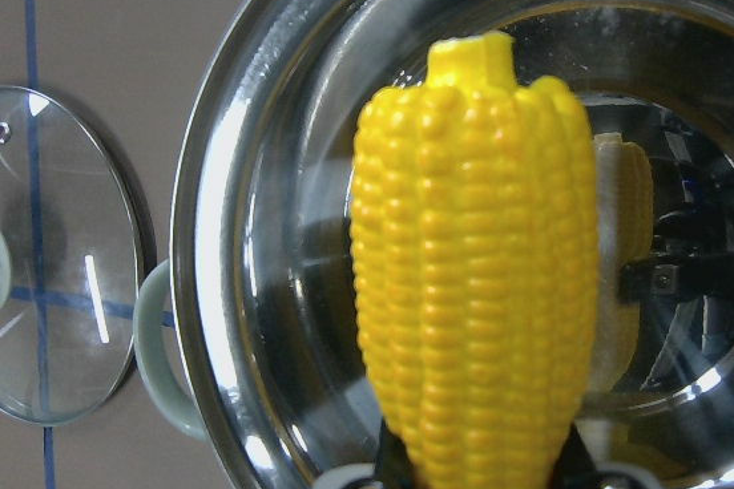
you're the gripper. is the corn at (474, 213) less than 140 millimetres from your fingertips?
Yes.

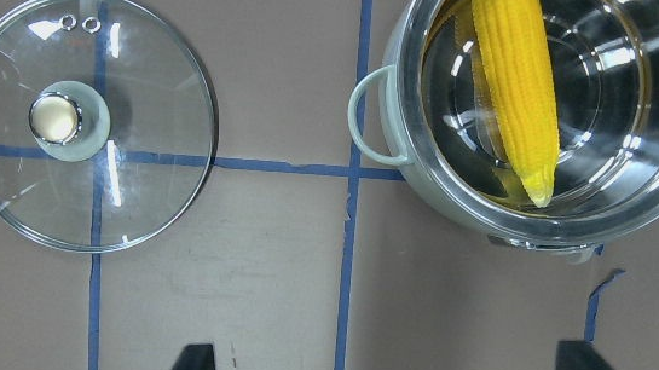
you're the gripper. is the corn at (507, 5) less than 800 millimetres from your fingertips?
Yes.

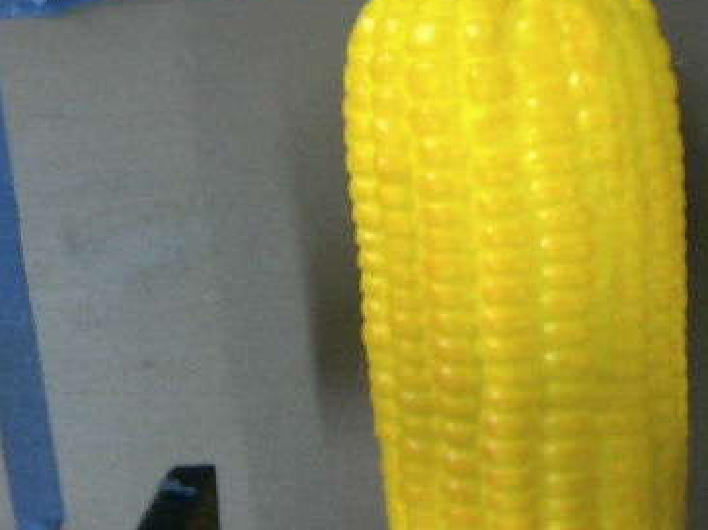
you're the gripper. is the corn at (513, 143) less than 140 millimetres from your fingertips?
Yes.

